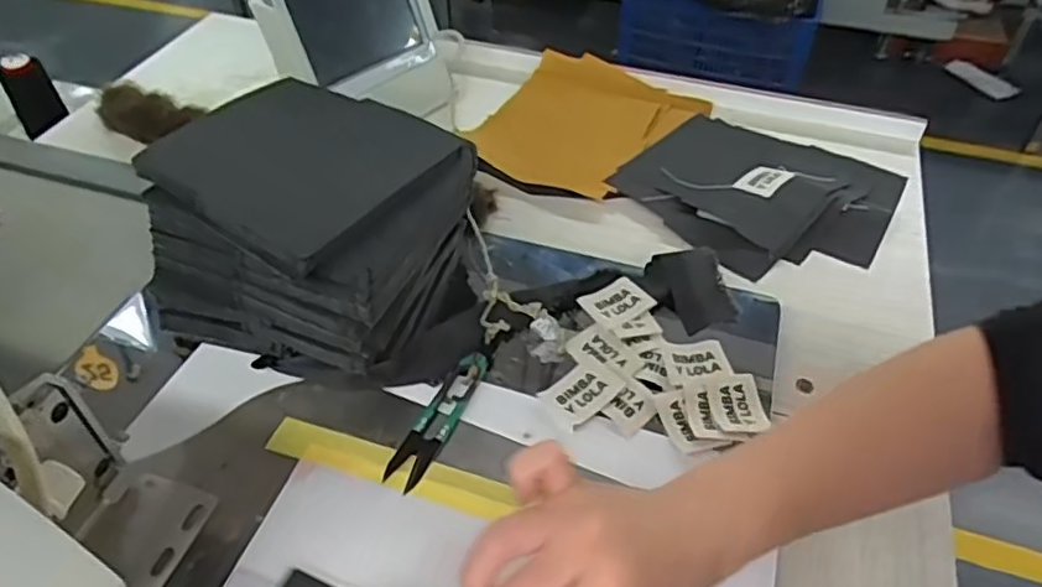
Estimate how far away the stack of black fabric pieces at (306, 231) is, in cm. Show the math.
Opposite edges: (131, 161), (476, 161)
Real size ≈ 23.5 cm
Apparent size = 476 − 131 = 345 px
Focal length ≈ 740 px
Distance = focal length × real size / apparent size = 740 × 23.5 / 345 = 50.4 cm
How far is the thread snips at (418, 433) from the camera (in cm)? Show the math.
Opposite edges: (474, 353), (384, 482)
Real size ≈ 9.8 cm
Apparent size = √((474 − 384)² + (482 − 353)²) = 157 px
Distance = focal length × real size / apparent size = 740 × 9.8 / 157 = 46.2 cm
